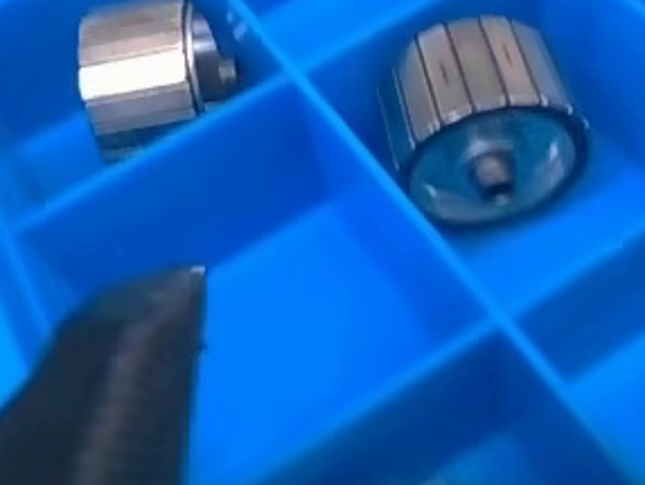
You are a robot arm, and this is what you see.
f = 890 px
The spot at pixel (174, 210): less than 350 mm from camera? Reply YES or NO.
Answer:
YES
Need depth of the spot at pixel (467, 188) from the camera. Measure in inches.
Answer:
Looks like 5.9 in.
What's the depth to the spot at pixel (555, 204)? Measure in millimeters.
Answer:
That's 156 mm.
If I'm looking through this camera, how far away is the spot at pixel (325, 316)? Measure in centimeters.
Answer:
About 14.9 cm.
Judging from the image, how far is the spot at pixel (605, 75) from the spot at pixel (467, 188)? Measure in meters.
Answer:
Around 0.033 m.
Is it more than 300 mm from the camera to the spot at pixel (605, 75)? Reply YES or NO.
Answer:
NO
